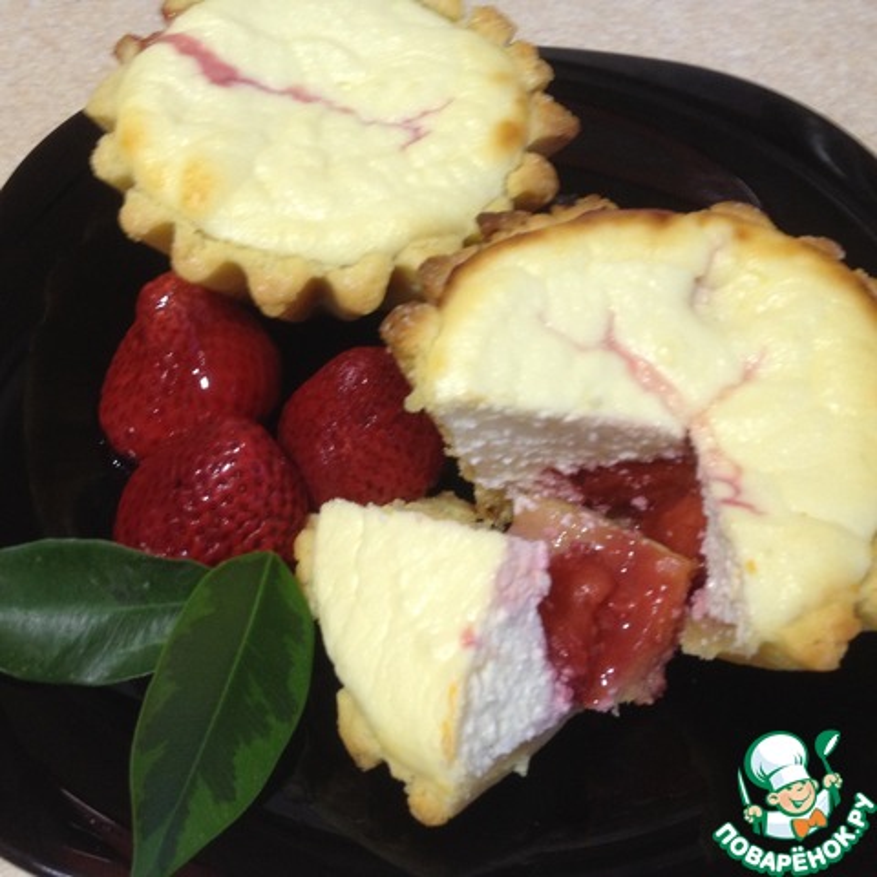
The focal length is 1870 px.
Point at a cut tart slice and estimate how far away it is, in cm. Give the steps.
Location: (432, 645)
Edges: (373, 507), (494, 781)
Size in the image = sqrt((494 - 373)**2 + (781 - 507)**2) = 300 px
Physical size ~ 5.1 cm
Distance = focal length * physical size / size in the image = 1870 * 5.1 / 300 = 31.8 cm
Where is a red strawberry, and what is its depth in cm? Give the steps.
Location: (214, 496)
Edges: (117, 512), (300, 481)
Size in the image = sqrt((300 - 117)**2 + (512 - 481)**2) = 186 px
Physical size ~ 3.5 cm
Distance = focal length * physical size / size in the image = 1870 * 3.5 / 186 = 35.2 cm
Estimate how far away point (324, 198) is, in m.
0.36
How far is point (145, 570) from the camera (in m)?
0.34
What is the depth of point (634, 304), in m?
0.34
